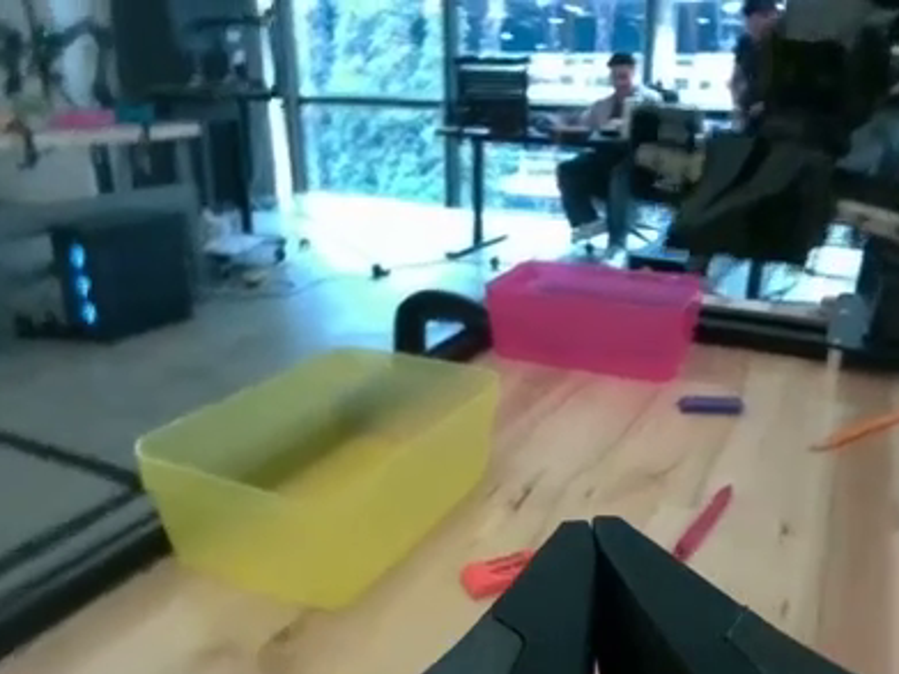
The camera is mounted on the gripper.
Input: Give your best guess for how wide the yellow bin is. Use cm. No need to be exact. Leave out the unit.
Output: 19
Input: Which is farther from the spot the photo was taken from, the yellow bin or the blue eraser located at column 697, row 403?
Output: blue eraser
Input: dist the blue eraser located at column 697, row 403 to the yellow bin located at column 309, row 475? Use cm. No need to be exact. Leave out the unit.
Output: 30
